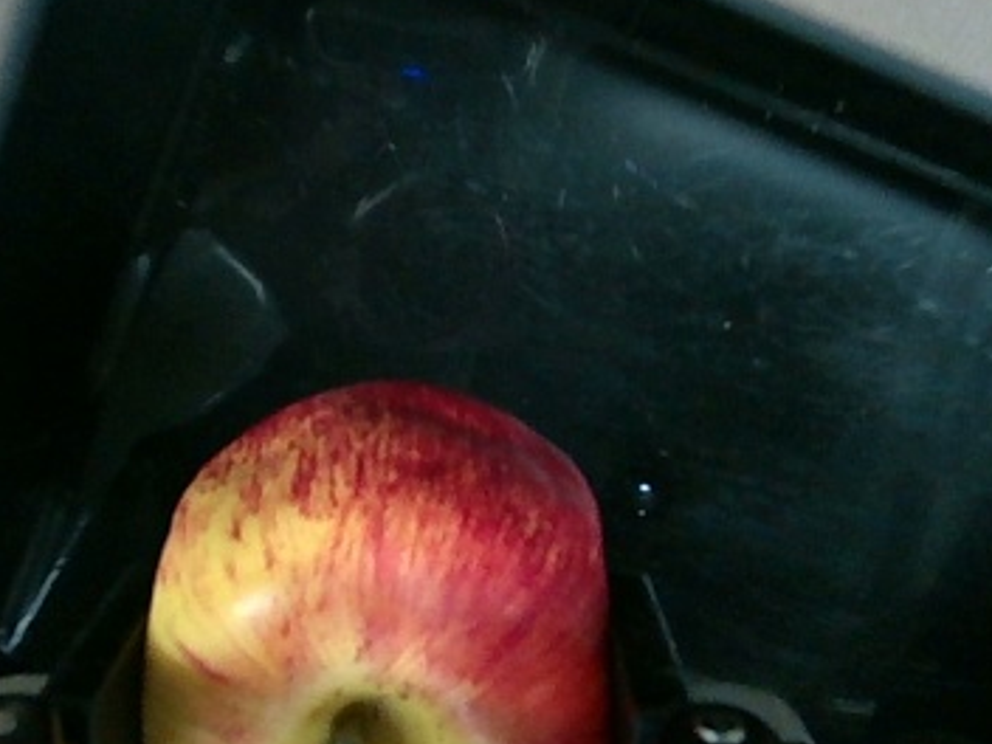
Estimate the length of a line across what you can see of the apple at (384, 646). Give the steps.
Physical size ≈ 5.7 cm
Edge pixels: (145, 646), (607, 646)
Apparent size = 607 - 145 = 462 px
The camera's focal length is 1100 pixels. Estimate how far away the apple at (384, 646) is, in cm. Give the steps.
Distance from the camera = focal length · physical size / apparent size = 1100 · 5.7 / 462 = 13.6 cm
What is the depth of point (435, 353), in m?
0.287
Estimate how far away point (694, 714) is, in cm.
11.8
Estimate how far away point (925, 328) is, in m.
0.285
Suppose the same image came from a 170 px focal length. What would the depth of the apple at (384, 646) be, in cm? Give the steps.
Distance from the camera = focal length · physical size / apparent size = 170 · 5.7 / 462 = 2.1 cm
